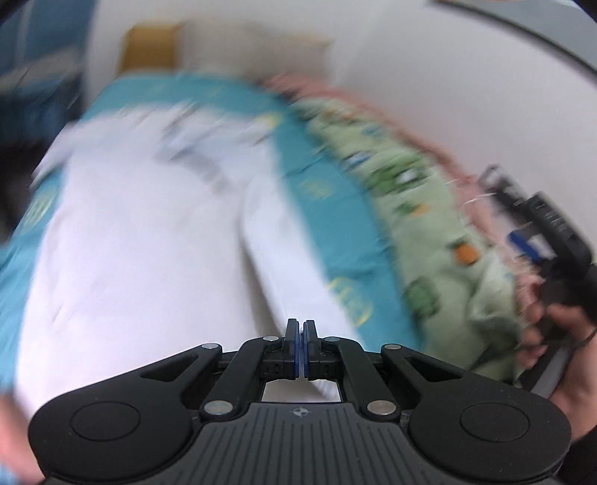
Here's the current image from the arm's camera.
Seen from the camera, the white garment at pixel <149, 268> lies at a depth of 0.290 m.
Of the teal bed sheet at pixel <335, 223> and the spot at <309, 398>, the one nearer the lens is the spot at <309, 398>.
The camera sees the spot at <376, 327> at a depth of 0.400 m.
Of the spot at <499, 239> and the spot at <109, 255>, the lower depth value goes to the spot at <109, 255>.
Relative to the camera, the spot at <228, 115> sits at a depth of 0.683 m.
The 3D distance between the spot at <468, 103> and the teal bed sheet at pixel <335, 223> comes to 0.714 m.
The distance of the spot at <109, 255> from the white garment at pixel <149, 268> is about 0.055 m.
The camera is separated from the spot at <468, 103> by 0.732 m.
